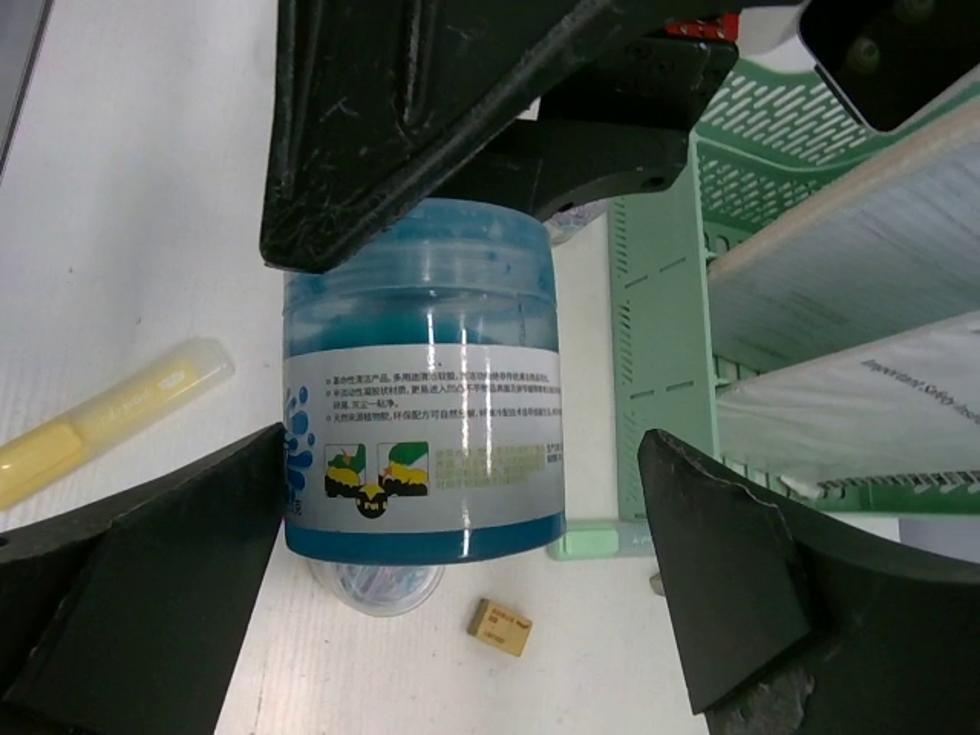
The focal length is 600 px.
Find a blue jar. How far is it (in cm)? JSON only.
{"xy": [423, 386], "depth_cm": 11.5}
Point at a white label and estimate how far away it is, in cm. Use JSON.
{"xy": [417, 437], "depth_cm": 11.5}
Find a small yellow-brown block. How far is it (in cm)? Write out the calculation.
Position in the image: (498, 627)
Edge pixels: (492, 644), (510, 610)
Size in the image = √((510 - 492)² + (644 - 610)²) = 38 px
Physical size ≈ 2.1 cm
Distance from the camera = focal length × physical size / size in the image = 600 × 2.1 / 38 = 33.2 cm
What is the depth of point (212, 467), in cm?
11.3
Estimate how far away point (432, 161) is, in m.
0.110
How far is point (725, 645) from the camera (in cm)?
9.9
